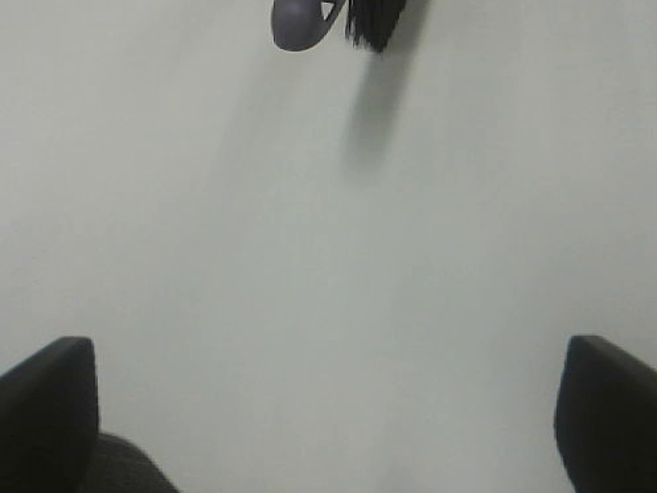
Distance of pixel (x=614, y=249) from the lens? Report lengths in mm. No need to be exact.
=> 391mm
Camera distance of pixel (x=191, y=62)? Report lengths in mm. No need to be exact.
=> 471mm
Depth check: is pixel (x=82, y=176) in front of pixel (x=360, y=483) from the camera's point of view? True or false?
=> False
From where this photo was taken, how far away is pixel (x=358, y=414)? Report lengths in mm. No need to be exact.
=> 342mm
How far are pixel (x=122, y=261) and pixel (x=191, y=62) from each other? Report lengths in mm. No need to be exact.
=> 165mm
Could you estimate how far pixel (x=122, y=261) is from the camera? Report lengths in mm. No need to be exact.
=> 387mm
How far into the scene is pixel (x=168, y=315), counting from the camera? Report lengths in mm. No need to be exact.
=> 370mm
